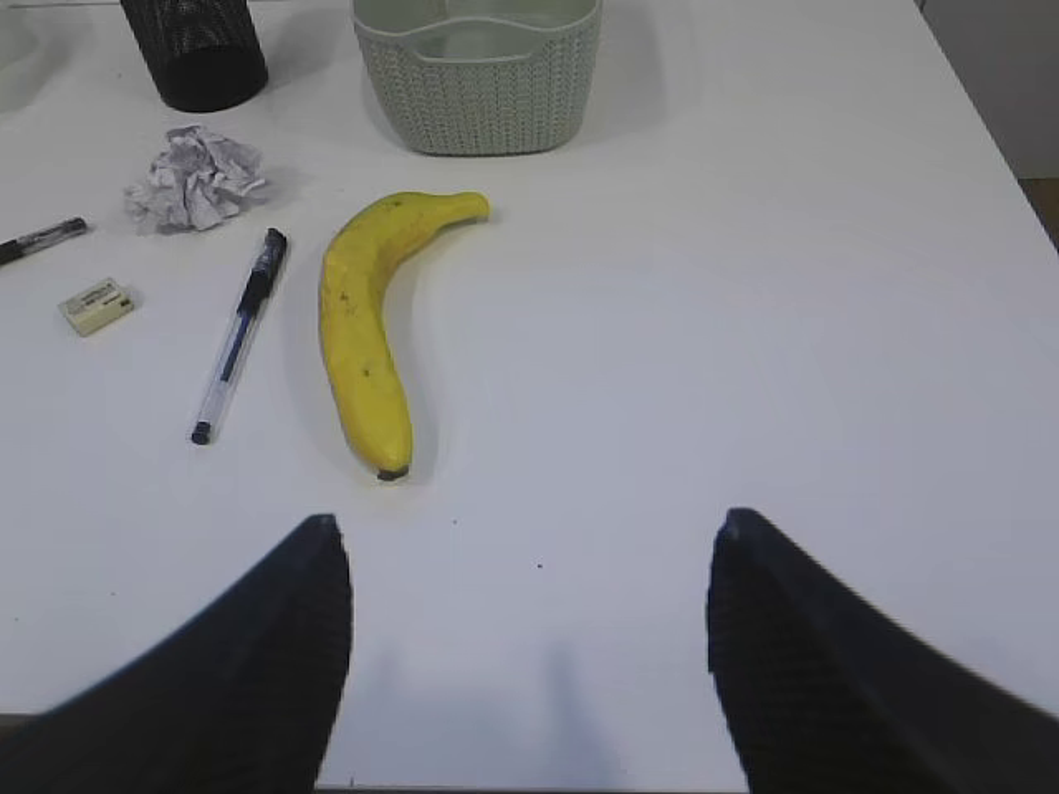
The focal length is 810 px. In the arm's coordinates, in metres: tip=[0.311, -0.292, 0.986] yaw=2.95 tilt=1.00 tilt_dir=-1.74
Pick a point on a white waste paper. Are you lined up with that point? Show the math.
White waste paper: at (201, 182)
Going straight down, the gripper lands at: (535, 753)
Error right in the image ≈ -0.195 m
Error up in the image ≈ 0.316 m
Image right, in the arm's axes = (cos(yaw), sin(yaw)) = (cos(2.95), sin(2.95)) = (-0.982, 0.190)
Image up, in the arm's axes = (-sin(yaw), cos(yaw)) = (-0.190, -0.982)
Move = error right · image right + error up · image up = -0.195 · (-0.982, 0.190) + 0.316 · (-0.190, -0.982) = (0.131, -0.347) m
Goal = tip + move = (0.311, -0.292) + (0.131, -0.347) = (0.442, -0.639) m
Length of the move = √(0.131² + (-0.347)²) = 0.371 m
Lined up (within 0.02 m)? 0.371 ≥ 0.02, so no
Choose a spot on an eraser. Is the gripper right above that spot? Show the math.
Eraser: at (105, 301)
Going straight down, the gripper lands at: (535, 753)
Error right in the image ≈ -0.234 m
Error up in the image ≈ 0.233 m
Image right, in the arm's axes = (cos(yaw), sin(yaw)) = (cos(2.95), sin(2.95)) = (-0.982, 0.190)
Image up, in the arm's axes = (-sin(yaw), cos(yaw)) = (-0.190, -0.982)
Move = error right · image right + error up · image up = -0.234 · (-0.982, 0.190) + 0.233 · (-0.190, -0.982) = (0.186, -0.273) m
Goal = tip + move = (0.311, -0.292) + (0.186, -0.273) = (0.497, -0.565) m
Length of the move = √(0.186² + (-0.273)²) = 0.330 m
Lined up (within 0.02 m)? 0.330 ≥ 0.02, so no
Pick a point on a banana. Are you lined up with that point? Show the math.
Banana: at (399, 224)
Going straight down, the gripper lands at: (535, 753)
Error right in the image ≈ -0.072 m
Error up in the image ≈ 0.271 m
Image right, in the arm's axes = (cos(yaw), sin(yaw)) = (cos(2.95), sin(2.95)) = (-0.982, 0.190)
Image up, in the arm's axes = (-sin(yaw), cos(yaw)) = (-0.190, -0.982)
Move = error right · image right + error up · image up = -0.072 · (-0.982, 0.190) + 0.271 · (-0.190, -0.982) = (0.019, -0.280) m
Goal = tip + move = (0.311, -0.292) + (0.019, -0.280) = (0.330, -0.572) m
Length of the move = √(0.019² + (-0.280)²) = 0.281 m
Lined up (within 0.02 m)? 0.281 ≥ 0.02, so no
